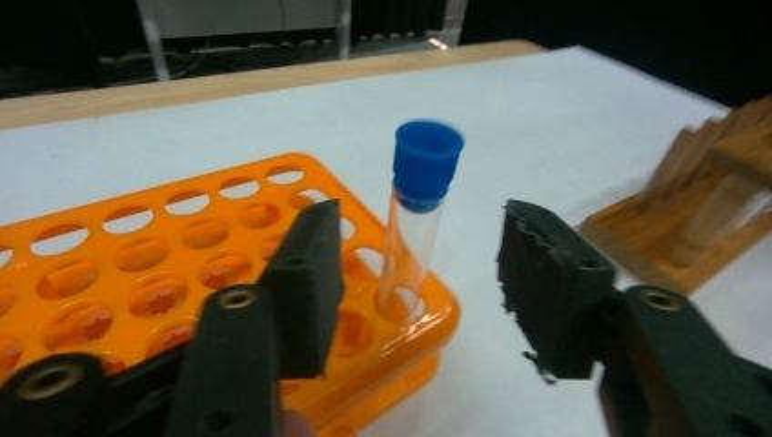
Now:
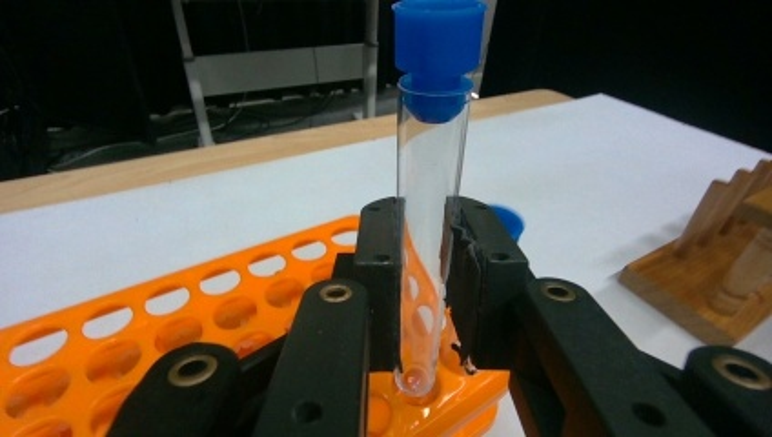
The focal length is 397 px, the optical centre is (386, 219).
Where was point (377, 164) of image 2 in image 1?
[335, 107]
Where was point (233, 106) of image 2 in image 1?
[195, 52]
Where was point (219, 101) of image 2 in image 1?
[179, 45]
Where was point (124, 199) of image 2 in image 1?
[39, 134]
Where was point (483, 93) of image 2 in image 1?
[459, 43]
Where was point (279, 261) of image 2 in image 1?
[202, 199]
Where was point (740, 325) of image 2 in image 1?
[695, 276]
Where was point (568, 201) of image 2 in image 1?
[535, 152]
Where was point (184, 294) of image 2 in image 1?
[82, 232]
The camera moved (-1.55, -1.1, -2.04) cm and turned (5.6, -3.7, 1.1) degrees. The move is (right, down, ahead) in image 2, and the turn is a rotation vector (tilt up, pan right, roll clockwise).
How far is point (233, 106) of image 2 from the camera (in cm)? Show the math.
Same point in image 1: (195, 52)
Lens distortion: small
Corrected for the turn = (195, 52) rotated by (-5.6, 3.7, -1.1) degrees = (229, 103)
Disparity in x = 229 - 233 = -4 px, too small to triangulate
Estimated depth: about 203.2 cm
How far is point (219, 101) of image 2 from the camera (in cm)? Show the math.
Same point in image 1: (179, 45)
Lens distortion: small
Corrected for the turn = (179, 45) rotated by (-5.6, 3.7, -1.1) degrees = (215, 97)
Disparity in x = 215 - 219 = -4 px, too small to triangulate
Estimated depth: about 199.6 cm
